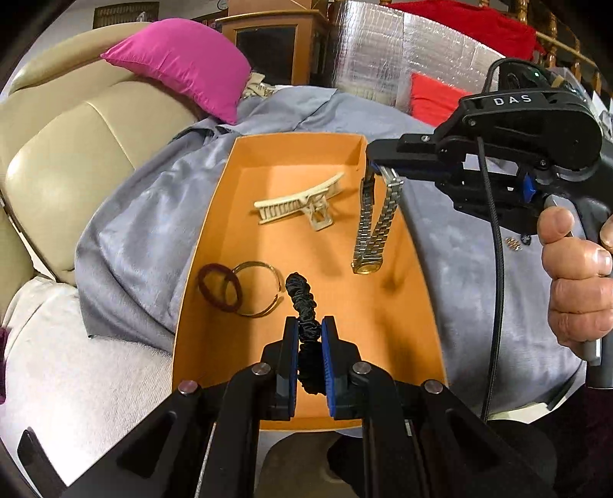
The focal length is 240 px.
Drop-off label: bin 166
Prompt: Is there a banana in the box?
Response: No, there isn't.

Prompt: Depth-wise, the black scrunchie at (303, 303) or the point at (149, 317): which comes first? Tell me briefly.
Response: Looks like the black scrunchie at (303, 303).

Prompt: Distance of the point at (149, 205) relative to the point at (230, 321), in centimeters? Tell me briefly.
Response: roughly 23.9 cm

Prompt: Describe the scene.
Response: An orange box sits on grey cloth, with a hair clip, bands and a black scrunchie in view. A hand holds a black gripper device on the right, with a metal watch hanging from its jaws. Behind are a cream seat and some bright cushions.

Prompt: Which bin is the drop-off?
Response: Bin 166

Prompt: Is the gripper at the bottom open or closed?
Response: Slightly open, around a black scrunchie.

